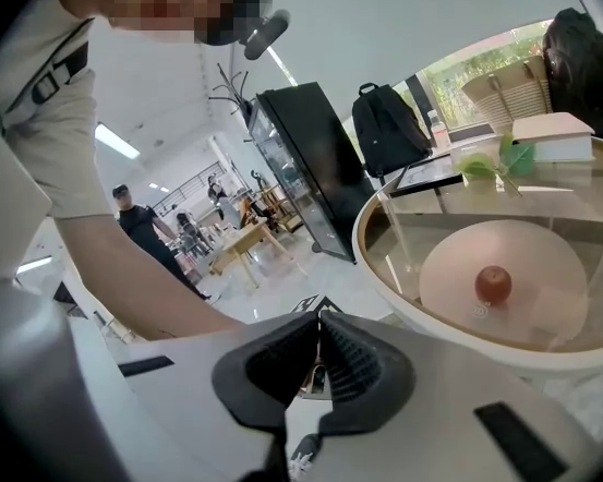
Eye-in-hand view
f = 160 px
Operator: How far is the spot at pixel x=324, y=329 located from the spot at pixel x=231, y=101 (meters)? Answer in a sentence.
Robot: Taking depth into account, the spot at pixel x=324, y=329 and the spot at pixel x=231, y=101 are 3.66 m apart.
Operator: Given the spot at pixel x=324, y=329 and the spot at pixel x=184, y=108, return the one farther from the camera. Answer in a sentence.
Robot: Between the spot at pixel x=324, y=329 and the spot at pixel x=184, y=108, the object deeper in the scene is the spot at pixel x=184, y=108.
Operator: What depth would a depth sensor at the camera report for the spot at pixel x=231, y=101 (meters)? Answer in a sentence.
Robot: From where the picture was taken, the spot at pixel x=231, y=101 is about 2.34 m away.
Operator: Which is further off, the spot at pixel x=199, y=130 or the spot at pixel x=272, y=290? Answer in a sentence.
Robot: In terms of distance to the camera, between the spot at pixel x=199, y=130 and the spot at pixel x=272, y=290 the larger belongs to the spot at pixel x=199, y=130.
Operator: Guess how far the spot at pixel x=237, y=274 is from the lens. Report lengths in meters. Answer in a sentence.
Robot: Relative to the camera, the spot at pixel x=237, y=274 sits at a depth of 2.40 m.
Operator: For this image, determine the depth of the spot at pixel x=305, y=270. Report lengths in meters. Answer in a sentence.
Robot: The z-distance from the camera to the spot at pixel x=305, y=270 is 1.34 m.
